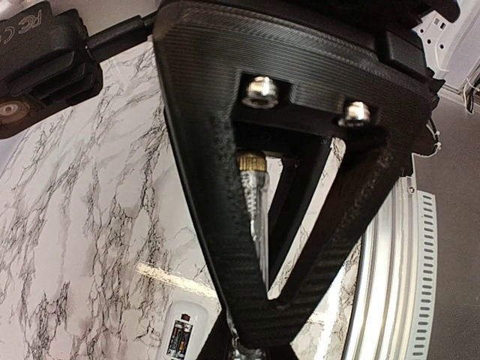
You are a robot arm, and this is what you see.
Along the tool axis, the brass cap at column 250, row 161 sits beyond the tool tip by 1.6 centimetres.
